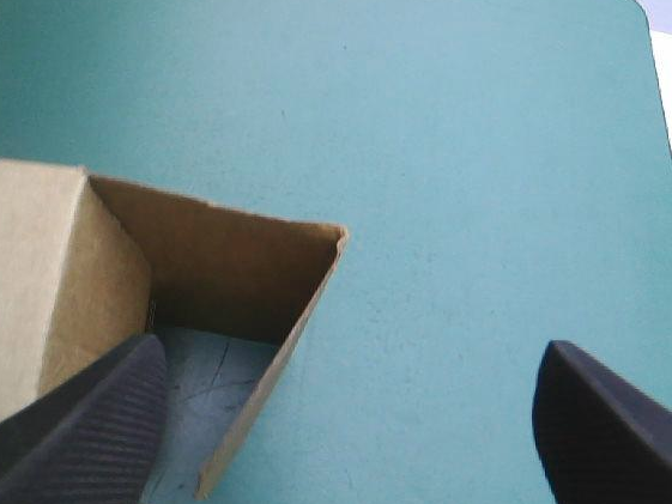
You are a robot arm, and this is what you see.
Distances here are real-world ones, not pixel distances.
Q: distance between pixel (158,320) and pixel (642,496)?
34.4 cm
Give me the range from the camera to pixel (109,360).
10.6 cm
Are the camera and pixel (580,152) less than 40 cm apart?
no
